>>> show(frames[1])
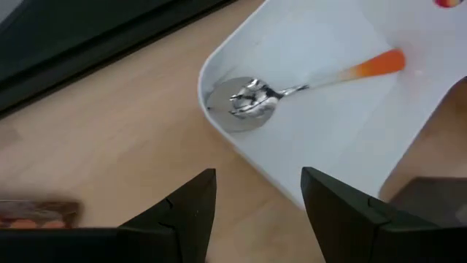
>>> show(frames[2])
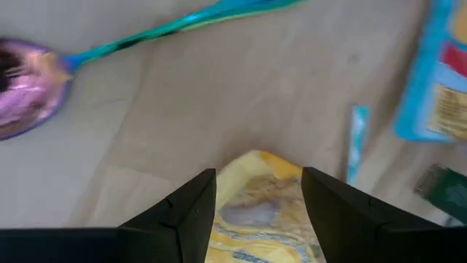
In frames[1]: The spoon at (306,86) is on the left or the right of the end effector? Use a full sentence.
Measured against the claw, the spoon at (306,86) lies right.

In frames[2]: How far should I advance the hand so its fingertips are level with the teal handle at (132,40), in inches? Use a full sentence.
The fingertips would come level with the teal handle at (132,40) after a forward move of 1.4 in.

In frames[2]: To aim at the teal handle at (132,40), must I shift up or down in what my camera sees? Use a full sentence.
For the fingers to point right at the teal handle at (132,40), the wrist-cam view says move up.

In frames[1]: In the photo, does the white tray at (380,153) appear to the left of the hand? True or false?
False.

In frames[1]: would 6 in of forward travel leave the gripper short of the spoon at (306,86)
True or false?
False.

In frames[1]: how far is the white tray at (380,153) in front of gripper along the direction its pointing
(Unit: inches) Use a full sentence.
The remaining forward travel before the fingers are even with the white tray at (380,153) is 3.9 in.

